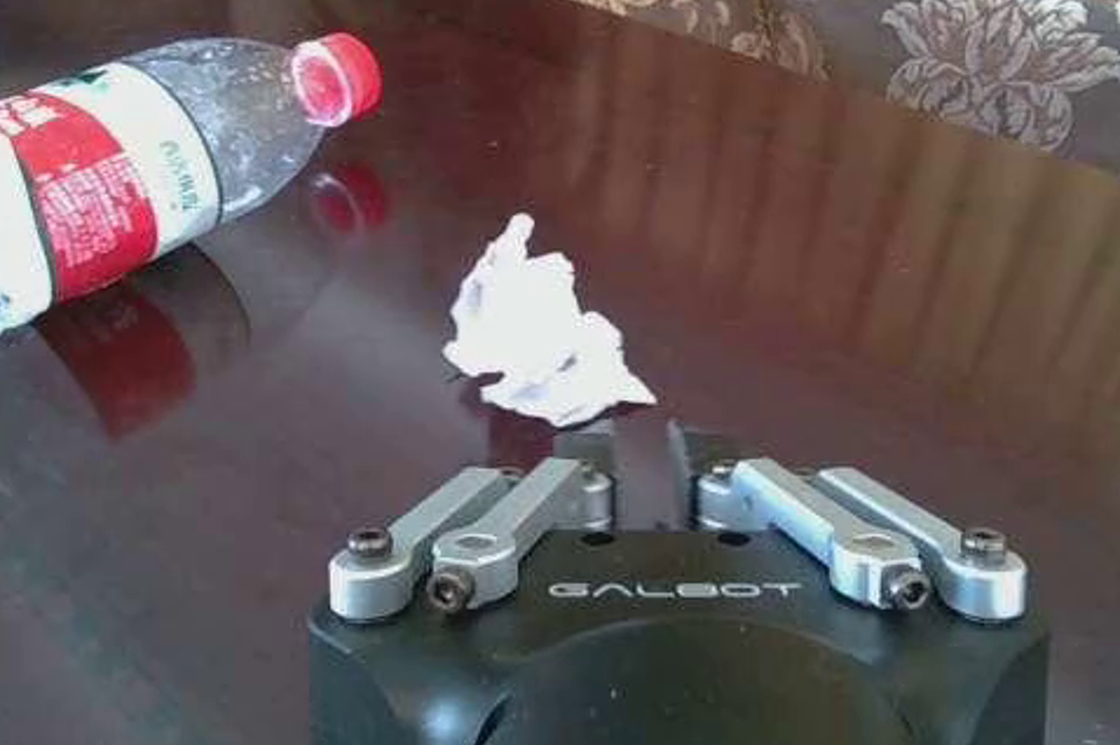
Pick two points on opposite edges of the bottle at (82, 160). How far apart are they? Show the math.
Real size ≈ 5.9 cm
Endpoints: (45, 85), (135, 266)
Size in the image = √((135 − 45)² + (266 − 85)²) = 202 px
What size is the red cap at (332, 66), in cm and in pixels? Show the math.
Real size ≈ 3.2 cm
Endpoints: (323, 38), (350, 118)
Size in the image = √((350 − 323)² + (118 − 38)²) = 84 px
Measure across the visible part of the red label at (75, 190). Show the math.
Real size ≈ 6.0 cm
Endpoints: (28, 91), (117, 277)
Size in the image = √((117 − 28)² + (277 − 91)²) = 206 px
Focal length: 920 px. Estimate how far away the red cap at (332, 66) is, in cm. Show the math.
Depth = focal length × real size / size in the image = 920 × 3.2 / 84 = 35.0 cm
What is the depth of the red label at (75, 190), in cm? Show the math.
Depth = focal length × real size / size in the image = 920 × 6.0 / 206 = 26.8 cm
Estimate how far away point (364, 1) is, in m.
0.51
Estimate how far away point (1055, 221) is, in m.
0.36
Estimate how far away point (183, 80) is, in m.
0.29
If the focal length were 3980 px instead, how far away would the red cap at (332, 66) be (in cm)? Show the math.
Depth = focal length × real size / size in the image = 3980 × 3.2 / 84 = 151.6 cm
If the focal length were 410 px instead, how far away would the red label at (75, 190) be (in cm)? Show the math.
Depth = focal length × real size / size in the image = 410 × 6.0 / 206 = 11.9 cm
